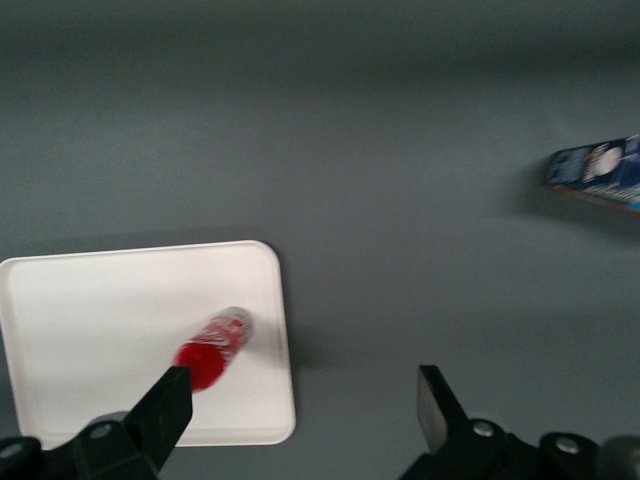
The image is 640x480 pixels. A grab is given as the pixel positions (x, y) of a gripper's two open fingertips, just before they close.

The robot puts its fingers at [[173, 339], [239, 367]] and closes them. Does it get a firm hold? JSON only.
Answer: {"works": true}

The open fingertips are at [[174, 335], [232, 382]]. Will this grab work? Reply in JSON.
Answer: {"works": true}

